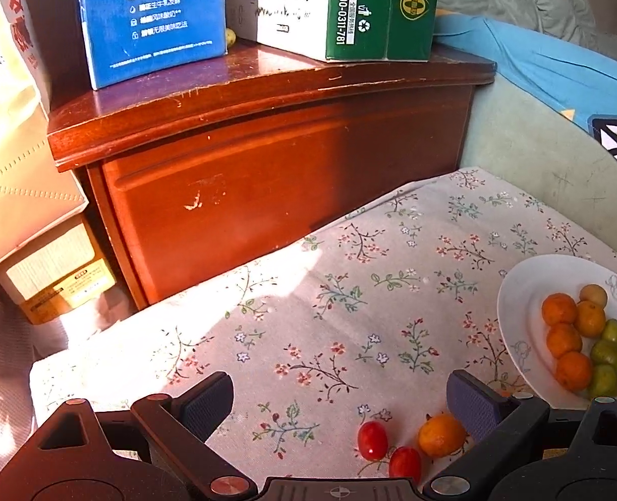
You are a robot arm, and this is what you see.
Depth reading at pixel 416,261 (inches)?
~13.9 in
How much distance lies between the red cherry tomatoes at 373,440 and pixel 383,267, point to point (inches)?
~7.0 in
How big is the depth gap between pixel 89,322 and pixel 398,405 (inches)?
~7.1 in
Looking at this photo, is the red cherry tomatoes at 373,440 farther from the camera than pixel 274,180? True or false?
False
From the camera's point of view, which is nearer: pixel 383,267 or pixel 583,427?
Pixel 583,427
